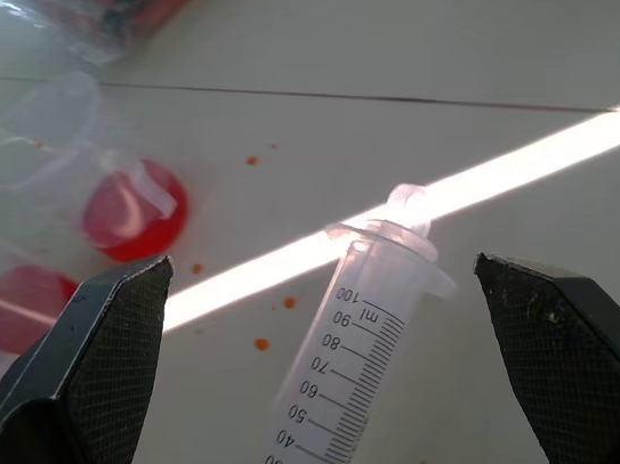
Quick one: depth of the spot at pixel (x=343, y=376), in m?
0.153m
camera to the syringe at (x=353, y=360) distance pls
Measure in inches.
6.1in
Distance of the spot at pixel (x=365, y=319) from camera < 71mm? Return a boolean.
False
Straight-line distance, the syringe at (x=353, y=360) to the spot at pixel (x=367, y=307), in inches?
0.8in
